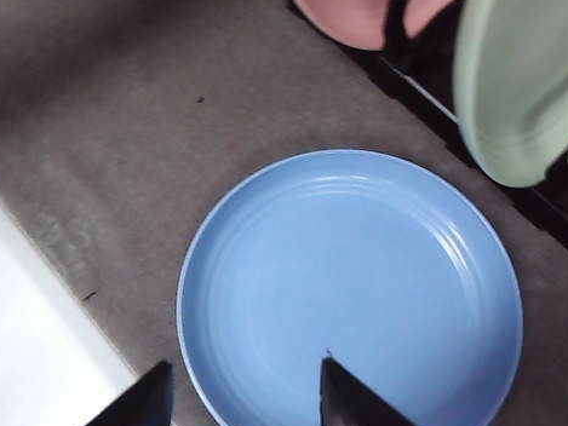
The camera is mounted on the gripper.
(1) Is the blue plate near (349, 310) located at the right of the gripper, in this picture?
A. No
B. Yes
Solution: B
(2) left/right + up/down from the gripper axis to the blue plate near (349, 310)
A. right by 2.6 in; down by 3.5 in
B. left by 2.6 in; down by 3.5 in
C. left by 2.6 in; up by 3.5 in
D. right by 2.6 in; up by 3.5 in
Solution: A
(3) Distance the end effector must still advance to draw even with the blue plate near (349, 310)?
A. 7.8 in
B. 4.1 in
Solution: A
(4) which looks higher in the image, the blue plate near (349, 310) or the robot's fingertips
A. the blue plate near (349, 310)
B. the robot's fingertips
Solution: A
